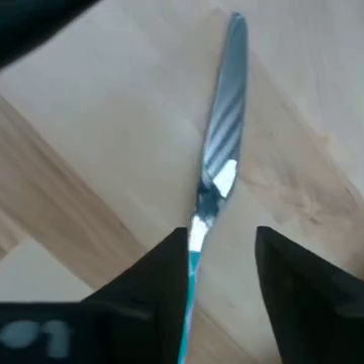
how much further forward from the fingertips to the knife located at (217, 152)
A rough figure will do. Reply in plain English.
Roughly 5 cm ahead of the tips.

Alignment to the knife located at (217, 152), two components please: lateral and vertical. A rough figure will do. Reply in plain English.
0 cm to the left and 2 cm up to line up with the knife located at (217, 152).

